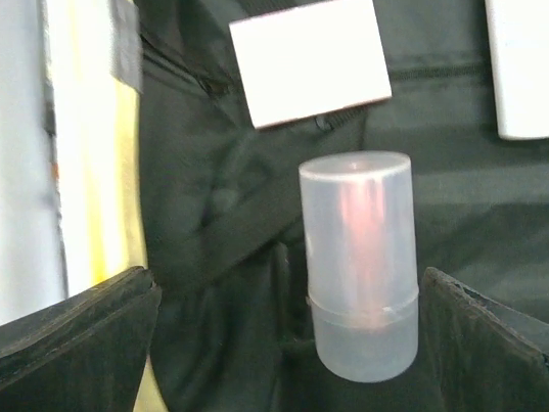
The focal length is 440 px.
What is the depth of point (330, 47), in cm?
22.5
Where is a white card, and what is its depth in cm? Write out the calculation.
Position in the image: (310, 58)
Edge pixels: (241, 77), (381, 44)
Size in pixels = sqrt((381 - 241)**2 + (77 - 44)**2) = 144 px
Real size ~ 7.4 cm
Distance from the camera = focal length * real size / size in pixels = 440 * 7.4 / 144 = 22.6 cm
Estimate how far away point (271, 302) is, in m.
0.23
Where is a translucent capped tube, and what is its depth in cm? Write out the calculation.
Position in the image: (359, 266)
Edge pixels: (308, 271), (416, 263)
Size in pixels = sqrt((416 - 308)**2 + (271 - 263)**2) = 108 px
Real size ~ 4.9 cm
Distance from the camera = focal length * real size / size in pixels = 440 * 4.9 / 108 = 20.0 cm
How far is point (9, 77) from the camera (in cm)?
26.4
